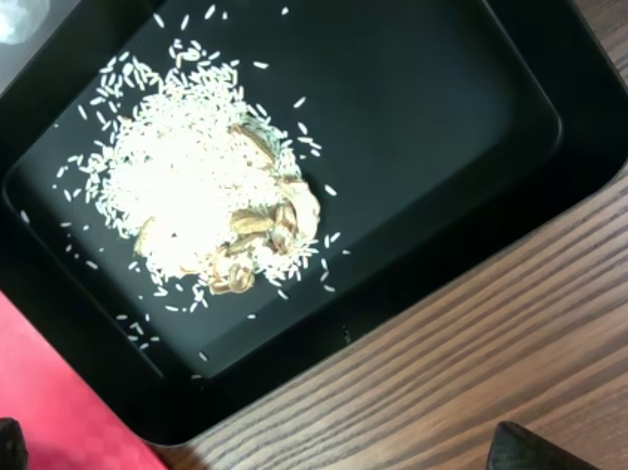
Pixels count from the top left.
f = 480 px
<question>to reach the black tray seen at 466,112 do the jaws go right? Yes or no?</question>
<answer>yes</answer>
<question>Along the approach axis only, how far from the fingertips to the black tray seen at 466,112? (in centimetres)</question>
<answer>Around 15.7 centimetres to go.</answer>
